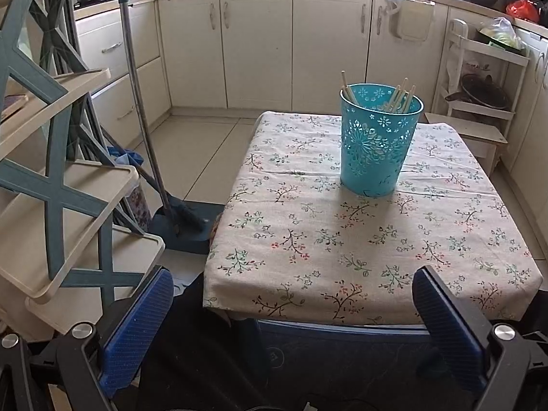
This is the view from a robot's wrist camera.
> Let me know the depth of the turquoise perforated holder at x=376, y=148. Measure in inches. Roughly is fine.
Approx. 17in
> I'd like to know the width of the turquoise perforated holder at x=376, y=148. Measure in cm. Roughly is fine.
Approx. 11cm
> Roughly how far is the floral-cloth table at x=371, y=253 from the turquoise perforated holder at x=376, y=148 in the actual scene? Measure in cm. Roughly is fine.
Approx. 16cm
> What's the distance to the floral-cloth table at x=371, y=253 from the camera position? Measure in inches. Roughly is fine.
Approx. 16in
